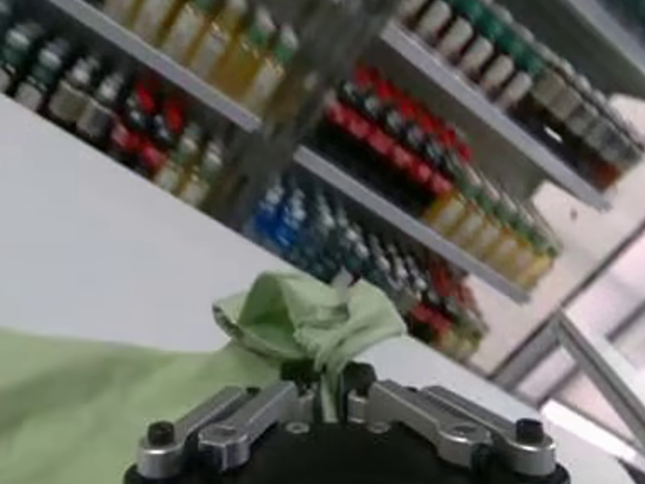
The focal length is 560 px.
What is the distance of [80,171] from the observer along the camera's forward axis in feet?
1.621

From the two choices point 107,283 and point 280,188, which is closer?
point 107,283

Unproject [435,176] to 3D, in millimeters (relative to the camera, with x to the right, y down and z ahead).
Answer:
(300, -174, 1498)

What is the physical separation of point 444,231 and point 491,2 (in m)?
0.597

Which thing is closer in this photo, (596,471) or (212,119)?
(596,471)

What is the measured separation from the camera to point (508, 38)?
54.72 inches

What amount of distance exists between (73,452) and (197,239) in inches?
10.96

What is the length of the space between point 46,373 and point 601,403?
2846mm

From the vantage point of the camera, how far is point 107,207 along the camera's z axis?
18.92 inches

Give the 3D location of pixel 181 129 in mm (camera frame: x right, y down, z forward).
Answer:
(-358, -285, 1392)

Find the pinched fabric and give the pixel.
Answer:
[310, 315]

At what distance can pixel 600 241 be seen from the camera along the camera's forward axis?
165.3 centimetres

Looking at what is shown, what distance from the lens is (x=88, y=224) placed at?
0.448 meters

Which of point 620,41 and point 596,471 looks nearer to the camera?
point 596,471

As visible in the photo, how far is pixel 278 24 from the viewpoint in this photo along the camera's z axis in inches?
51.96

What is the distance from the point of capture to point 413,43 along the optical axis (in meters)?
1.311

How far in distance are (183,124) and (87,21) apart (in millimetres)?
339

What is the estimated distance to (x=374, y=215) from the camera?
5.766ft
